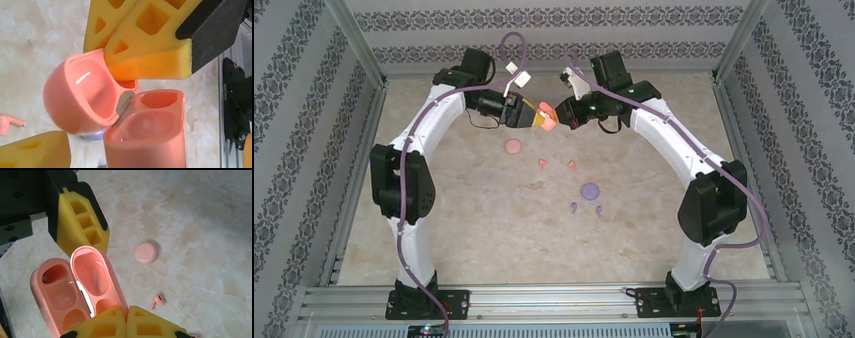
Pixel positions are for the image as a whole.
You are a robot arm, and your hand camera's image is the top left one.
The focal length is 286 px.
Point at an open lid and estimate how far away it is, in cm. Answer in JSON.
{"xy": [77, 91], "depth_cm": 7.0}
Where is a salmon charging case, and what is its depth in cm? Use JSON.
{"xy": [145, 155], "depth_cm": 6.6}
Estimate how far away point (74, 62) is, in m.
0.08
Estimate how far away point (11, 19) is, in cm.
35.5
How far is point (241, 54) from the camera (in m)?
0.74
